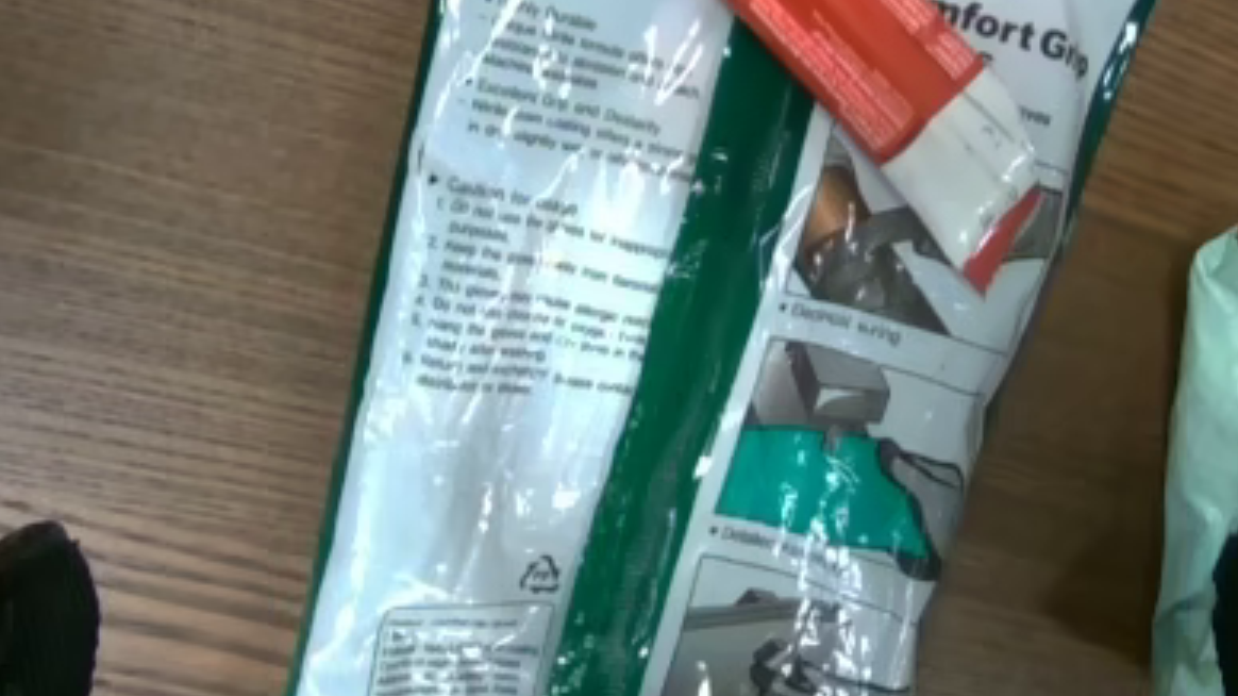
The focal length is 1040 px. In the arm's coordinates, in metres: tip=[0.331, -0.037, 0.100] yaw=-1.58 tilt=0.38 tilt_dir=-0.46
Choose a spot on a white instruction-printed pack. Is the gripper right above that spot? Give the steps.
White instruction-printed pack: pixel (687, 355)
Spot straight below the gripper: (580, 332)
Offset right in the picture ~ 0.020 m
Offset up in the picture ~ -0.006 m
Picture right, in the arm's axes = (cos(yaw), sin(yaw)) = (cos(-1.58), sin(-1.58)) = (-0.009, -1.000)
Picture up, in the arm's axes = (-sin(yaw), cos(yaw)) = (1.000, -0.009)
Move = offset right * picture right + offset up * picture up = 0.020 * (-0.009, -1.000) + (-0.006) * (1.000, -0.009) = (-0.006, -0.020) m
Target = tip + move = (0.331, -0.037) + (-0.006, -0.020) = (0.325, -0.057) m
Distance to move = sqrt((-0.006)**2 + (-0.020)**2) = 0.021 m
Lined up (within 0.02 m)? 0.021 >= 0.02, so no
